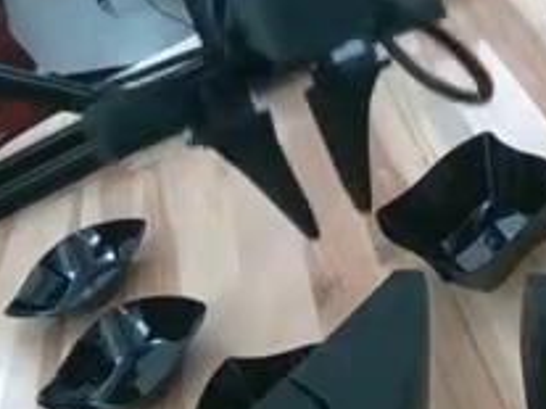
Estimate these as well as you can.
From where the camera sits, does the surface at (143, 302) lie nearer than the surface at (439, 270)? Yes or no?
No.

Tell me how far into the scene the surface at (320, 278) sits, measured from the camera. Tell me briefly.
Roughly 0.54 m.

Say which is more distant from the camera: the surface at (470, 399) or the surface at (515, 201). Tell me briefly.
Farther: the surface at (515, 201)

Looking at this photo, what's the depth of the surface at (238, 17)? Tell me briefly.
0.37 m.

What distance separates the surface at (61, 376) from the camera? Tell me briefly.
Roughly 0.55 m.

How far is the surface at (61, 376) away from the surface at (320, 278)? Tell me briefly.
Somewhere around 0.17 m.

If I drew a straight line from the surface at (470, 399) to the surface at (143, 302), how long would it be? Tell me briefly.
Approximately 0.23 m.

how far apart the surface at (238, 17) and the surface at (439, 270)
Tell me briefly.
Approximately 0.19 m.

